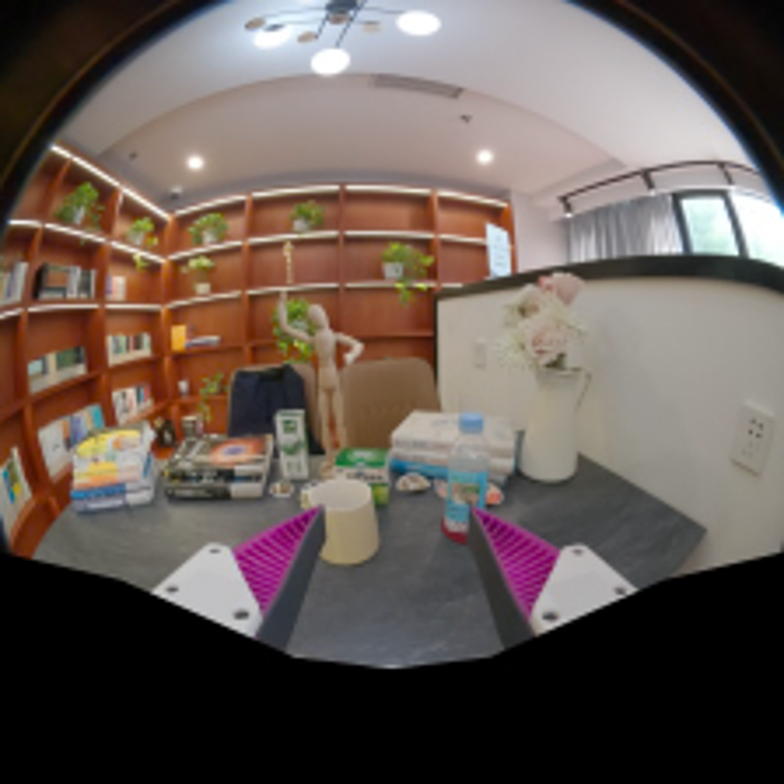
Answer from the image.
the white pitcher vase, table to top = 19.3 cm
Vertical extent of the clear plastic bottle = 16.2 cm
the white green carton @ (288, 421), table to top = 13.0 cm
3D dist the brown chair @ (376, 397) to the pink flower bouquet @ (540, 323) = 81.2 cm
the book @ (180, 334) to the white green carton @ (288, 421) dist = 238.9 cm
